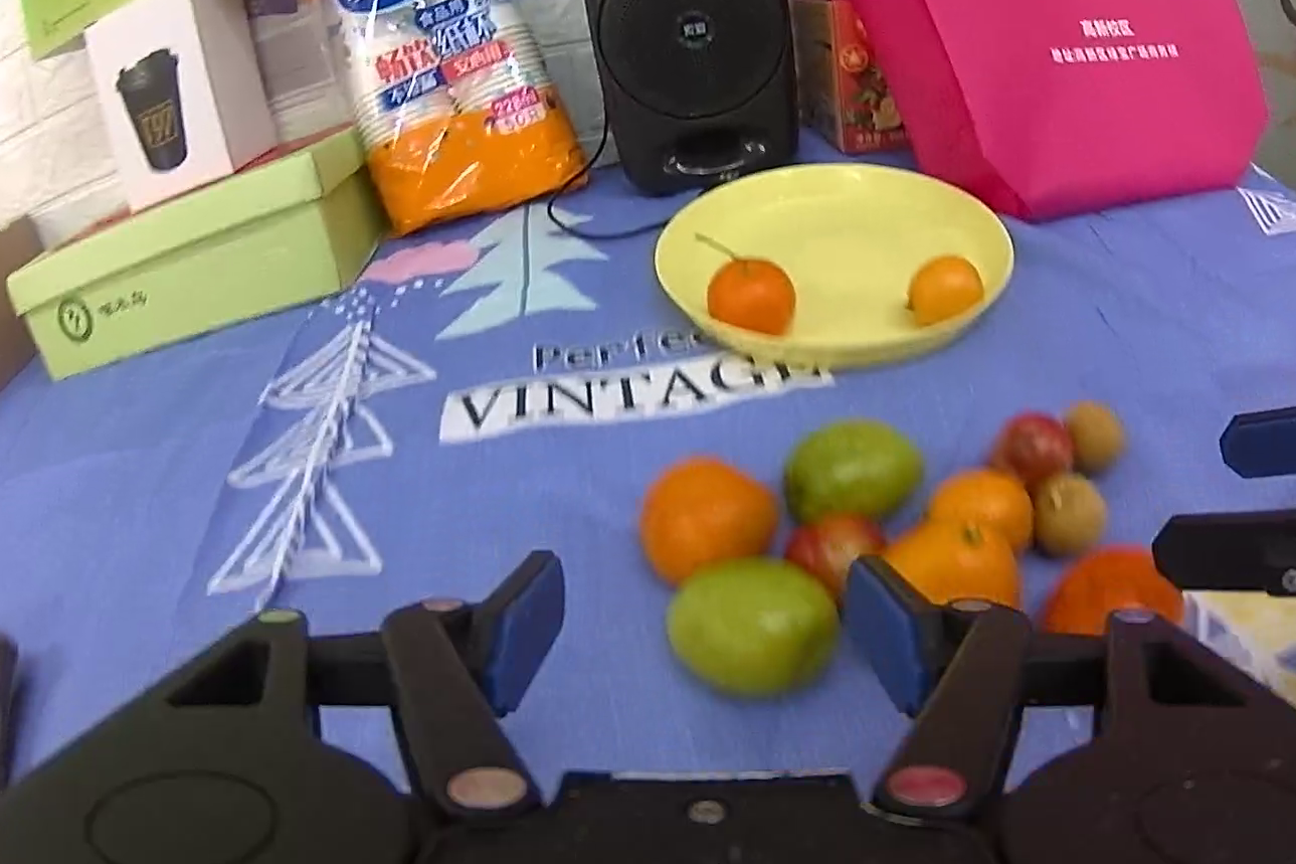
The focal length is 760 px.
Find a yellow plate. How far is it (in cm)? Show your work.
Pixel: (852, 233)
Edge pixels: (655, 265), (1011, 265)
Apparent span = 1011 - 655 = 356 px
Real span ≈ 18.1 cm
Distance = focal length * real span / apparent span = 760 * 18.1 / 356 = 38.6 cm
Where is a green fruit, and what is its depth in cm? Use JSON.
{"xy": [751, 625], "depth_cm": 19.1}
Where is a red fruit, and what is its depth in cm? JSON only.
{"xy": [1030, 447], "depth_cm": 23.8}
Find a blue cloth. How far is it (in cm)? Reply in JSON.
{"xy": [80, 524], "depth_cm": 28.2}
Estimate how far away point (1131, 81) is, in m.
0.416
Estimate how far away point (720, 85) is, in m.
0.462
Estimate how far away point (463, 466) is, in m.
0.298
